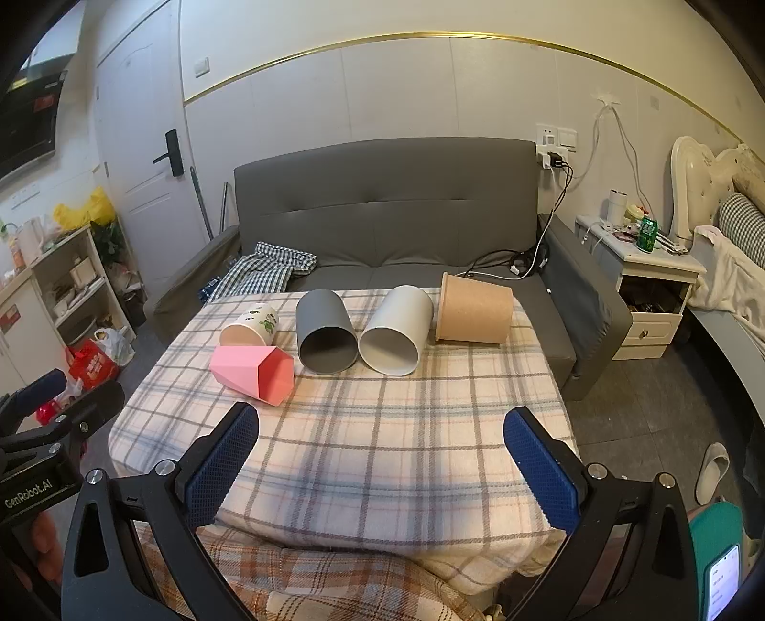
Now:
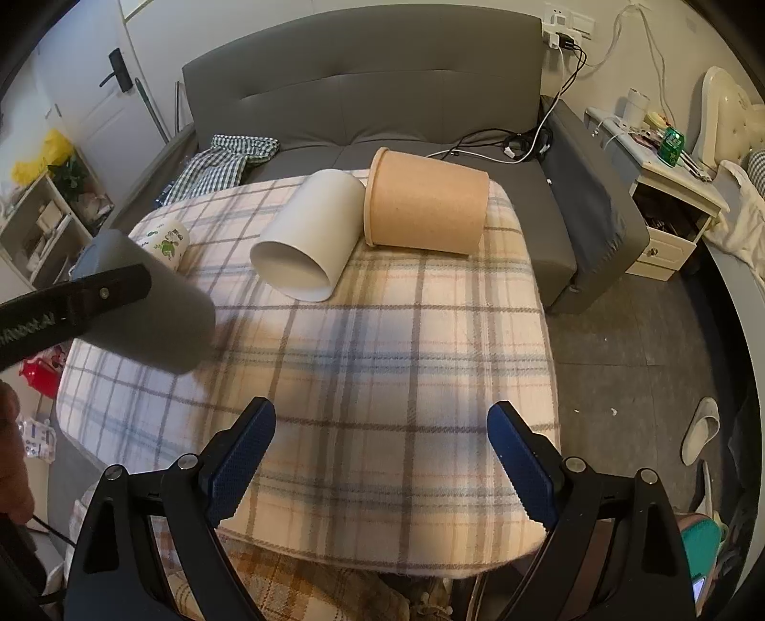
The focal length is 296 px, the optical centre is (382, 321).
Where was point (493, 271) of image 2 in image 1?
[517, 353]
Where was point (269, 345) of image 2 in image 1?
[368, 402]
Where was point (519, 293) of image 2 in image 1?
[536, 364]
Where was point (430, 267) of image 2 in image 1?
[476, 353]
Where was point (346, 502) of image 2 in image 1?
[441, 498]
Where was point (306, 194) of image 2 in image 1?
[397, 299]
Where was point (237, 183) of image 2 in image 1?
[283, 290]
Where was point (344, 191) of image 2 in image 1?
[421, 300]
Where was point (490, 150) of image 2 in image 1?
[499, 269]
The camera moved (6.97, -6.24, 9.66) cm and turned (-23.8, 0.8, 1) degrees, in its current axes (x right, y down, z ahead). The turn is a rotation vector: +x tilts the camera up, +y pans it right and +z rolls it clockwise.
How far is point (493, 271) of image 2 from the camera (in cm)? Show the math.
In image 1: (517, 353)
Lens distortion: too large to triangulate
Depth by eye ≈ 23.5 cm
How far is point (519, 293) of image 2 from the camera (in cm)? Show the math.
In image 1: (536, 364)
Lens distortion: too large to triangulate
Depth by eye ≈ 22.1 cm
